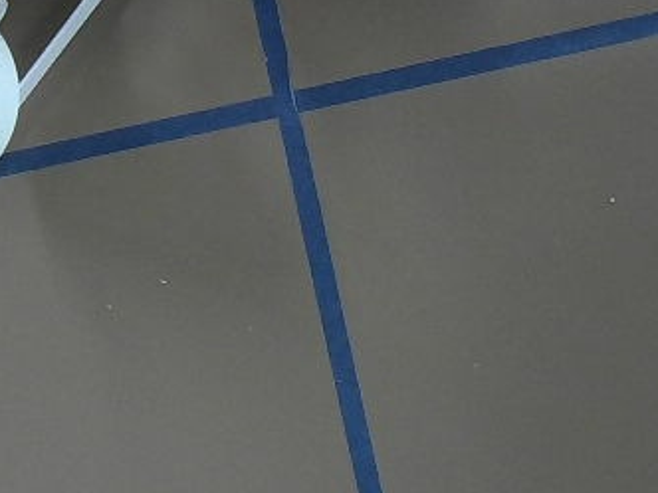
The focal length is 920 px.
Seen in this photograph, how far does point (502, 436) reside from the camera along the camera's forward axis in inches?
15.68

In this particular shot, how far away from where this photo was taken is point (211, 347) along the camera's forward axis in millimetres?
394

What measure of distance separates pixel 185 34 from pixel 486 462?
22.2 cm

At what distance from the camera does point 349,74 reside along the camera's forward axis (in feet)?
1.285

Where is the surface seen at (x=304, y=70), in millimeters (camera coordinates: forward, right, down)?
(391, -11, -76)

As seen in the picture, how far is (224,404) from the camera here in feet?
1.296

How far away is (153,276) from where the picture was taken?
0.392m

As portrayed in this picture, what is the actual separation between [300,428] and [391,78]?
0.154 meters

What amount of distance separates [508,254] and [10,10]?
23.8cm

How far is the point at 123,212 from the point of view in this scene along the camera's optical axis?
15.40 inches

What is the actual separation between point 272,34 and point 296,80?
2.2 centimetres

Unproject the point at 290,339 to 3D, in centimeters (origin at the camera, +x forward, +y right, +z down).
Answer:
(39.5, -1.7, 3.9)

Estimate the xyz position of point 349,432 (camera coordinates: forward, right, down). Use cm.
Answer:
(39.7, 0.8, 7.8)

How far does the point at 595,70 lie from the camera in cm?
39.4

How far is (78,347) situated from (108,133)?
0.304 ft

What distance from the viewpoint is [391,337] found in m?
0.396

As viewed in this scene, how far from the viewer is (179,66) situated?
39.0cm

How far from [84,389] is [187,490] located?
61 mm
